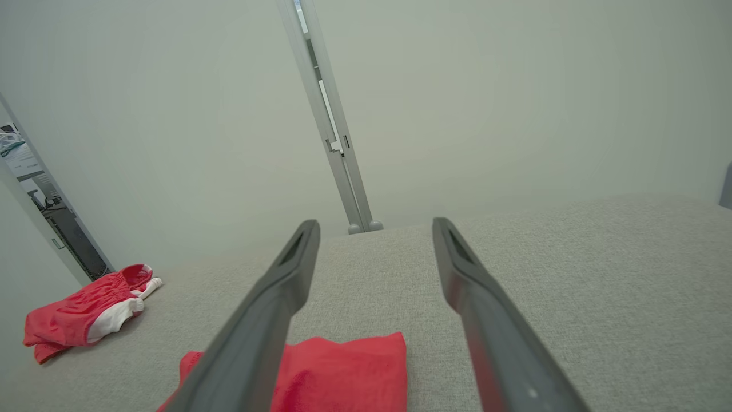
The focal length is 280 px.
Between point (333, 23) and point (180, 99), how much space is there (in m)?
0.469

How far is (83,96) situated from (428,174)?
1.028m

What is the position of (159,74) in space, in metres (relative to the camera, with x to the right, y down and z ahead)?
(-0.555, -0.351, 0.745)

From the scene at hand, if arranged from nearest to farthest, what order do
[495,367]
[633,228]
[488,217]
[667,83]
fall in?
[495,367], [633,228], [488,217], [667,83]

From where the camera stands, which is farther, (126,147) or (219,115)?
(126,147)

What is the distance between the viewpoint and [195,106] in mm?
768

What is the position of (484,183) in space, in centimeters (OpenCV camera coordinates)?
(31.6, -5.4, 74.4)

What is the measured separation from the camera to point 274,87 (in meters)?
0.722

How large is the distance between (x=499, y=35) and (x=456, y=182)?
1.142 ft

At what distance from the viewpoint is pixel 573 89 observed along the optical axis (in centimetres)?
62.5

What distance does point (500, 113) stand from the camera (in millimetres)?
668

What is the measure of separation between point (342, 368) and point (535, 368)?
0.189 m

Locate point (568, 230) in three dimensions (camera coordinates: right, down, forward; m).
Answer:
(0.262, 0.034, 0.358)

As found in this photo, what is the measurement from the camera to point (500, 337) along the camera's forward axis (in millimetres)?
64

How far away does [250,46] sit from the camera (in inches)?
27.16

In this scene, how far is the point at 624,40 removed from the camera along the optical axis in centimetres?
57.3

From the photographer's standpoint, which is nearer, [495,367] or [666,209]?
[495,367]

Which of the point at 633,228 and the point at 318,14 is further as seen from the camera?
the point at 318,14

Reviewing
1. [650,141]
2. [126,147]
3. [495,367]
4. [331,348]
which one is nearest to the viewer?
[495,367]

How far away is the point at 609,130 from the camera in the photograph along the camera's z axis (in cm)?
64.7

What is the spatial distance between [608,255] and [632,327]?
0.336 feet

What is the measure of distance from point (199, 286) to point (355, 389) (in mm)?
376

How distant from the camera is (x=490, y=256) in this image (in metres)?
0.344
